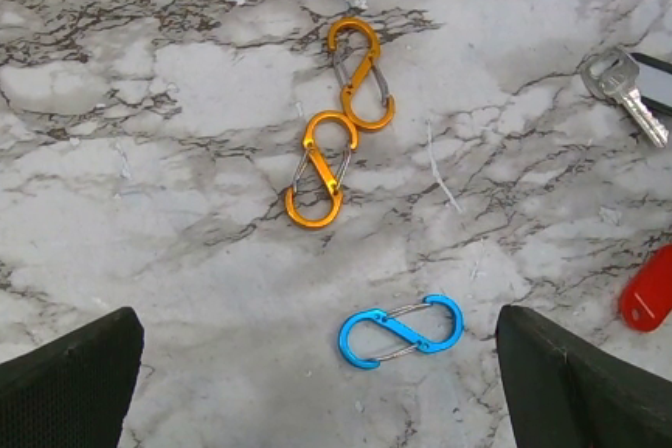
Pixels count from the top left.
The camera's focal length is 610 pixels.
(1) After the wrist spins the camera half a turn around its viewing axis, where would the blue clip be relative to the red-headed key at (658,284): left or right?
Solution: Right.
(2) After rotating the image 360 degrees, is the red-headed key at (658,284) on the right or left of the blue clip?
Solution: Right.
